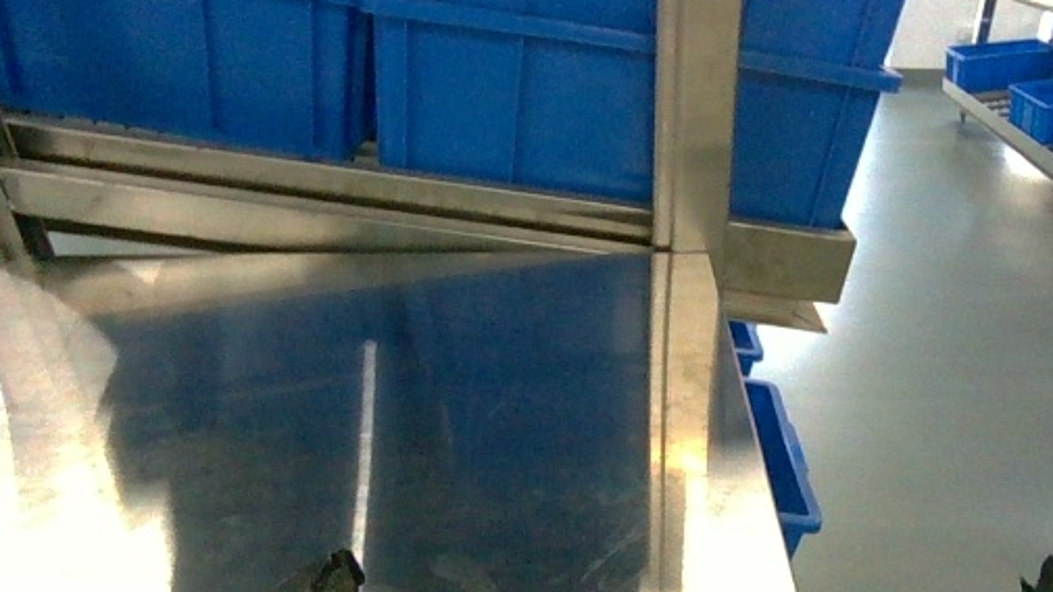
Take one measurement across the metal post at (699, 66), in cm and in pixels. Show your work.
Physical size ≈ 6.1 cm
Edge pixels: (657, 65), (734, 67)
Size in the image = √((734 - 657)² + (67 - 65)²) = 77 px
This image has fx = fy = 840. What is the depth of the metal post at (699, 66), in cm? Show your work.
Depth = focal length × physical size / size in the image = 840 × 6.1 / 77 = 66.5 cm
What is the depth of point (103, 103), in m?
0.81
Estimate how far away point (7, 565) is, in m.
0.39
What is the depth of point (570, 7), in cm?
71.3
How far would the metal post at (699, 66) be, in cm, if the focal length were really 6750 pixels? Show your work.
Depth = focal length × physical size / size in the image = 6750 × 6.1 / 77 = 534.7 cm
